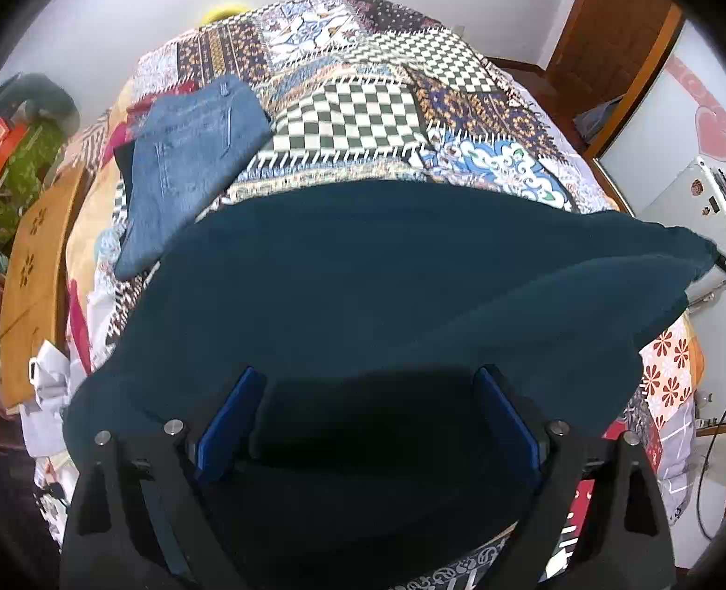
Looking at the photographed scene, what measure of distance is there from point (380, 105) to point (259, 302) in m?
0.26

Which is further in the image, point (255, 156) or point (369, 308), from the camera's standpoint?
point (255, 156)

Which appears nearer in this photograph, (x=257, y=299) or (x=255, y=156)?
(x=257, y=299)

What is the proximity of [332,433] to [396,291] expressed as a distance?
0.08 metres

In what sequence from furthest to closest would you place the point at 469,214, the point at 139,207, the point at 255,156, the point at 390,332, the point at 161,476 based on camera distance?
1. the point at 139,207
2. the point at 255,156
3. the point at 469,214
4. the point at 390,332
5. the point at 161,476

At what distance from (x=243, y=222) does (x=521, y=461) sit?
0.20 meters

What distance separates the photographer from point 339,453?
112 millimetres

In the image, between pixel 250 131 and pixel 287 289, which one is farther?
pixel 250 131

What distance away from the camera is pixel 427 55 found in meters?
0.37

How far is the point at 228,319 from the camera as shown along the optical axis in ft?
0.48

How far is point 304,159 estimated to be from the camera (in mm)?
240

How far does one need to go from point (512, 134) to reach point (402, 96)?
18.7cm

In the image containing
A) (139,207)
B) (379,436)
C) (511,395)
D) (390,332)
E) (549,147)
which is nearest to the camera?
(511,395)

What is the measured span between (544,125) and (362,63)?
334 mm

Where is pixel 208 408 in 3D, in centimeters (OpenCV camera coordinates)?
(-5.0, 3.7, 7.7)

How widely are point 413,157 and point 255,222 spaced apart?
17.4cm

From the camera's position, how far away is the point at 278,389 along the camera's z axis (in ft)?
0.41

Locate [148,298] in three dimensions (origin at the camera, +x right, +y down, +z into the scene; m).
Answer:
(-0.149, 0.003, 0.159)

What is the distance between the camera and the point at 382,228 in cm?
16.8

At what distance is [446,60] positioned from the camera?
358mm

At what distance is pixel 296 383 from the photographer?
12.7 centimetres

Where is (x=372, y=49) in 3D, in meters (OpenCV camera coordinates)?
(0.013, -0.365, 0.310)

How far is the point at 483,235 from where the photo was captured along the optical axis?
17.1 centimetres
